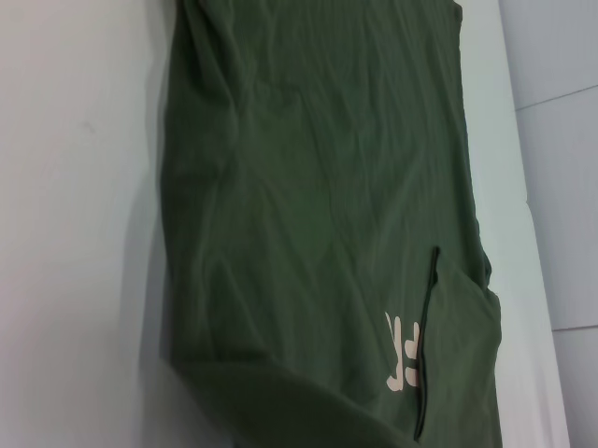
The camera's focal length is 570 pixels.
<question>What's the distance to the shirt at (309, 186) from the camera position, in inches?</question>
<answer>12.8</answer>
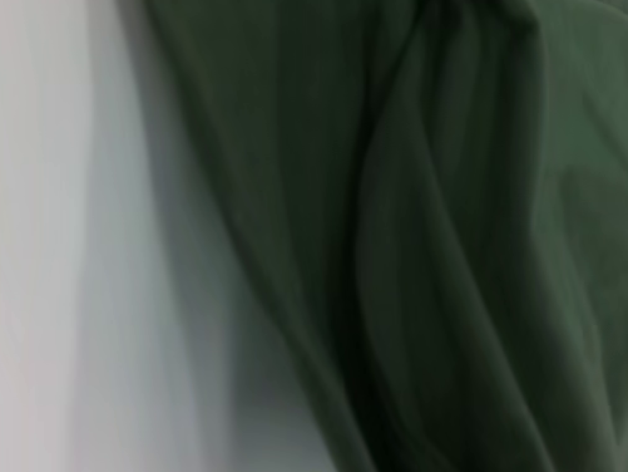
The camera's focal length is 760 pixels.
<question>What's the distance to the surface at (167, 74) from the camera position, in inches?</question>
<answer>7.6</answer>
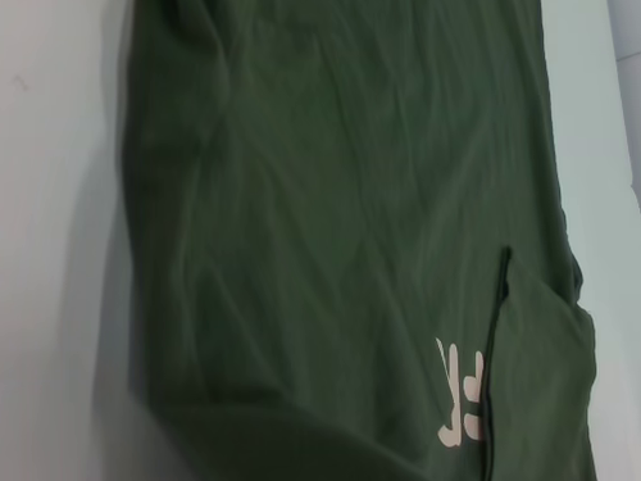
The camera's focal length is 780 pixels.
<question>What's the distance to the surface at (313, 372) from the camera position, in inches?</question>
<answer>11.0</answer>
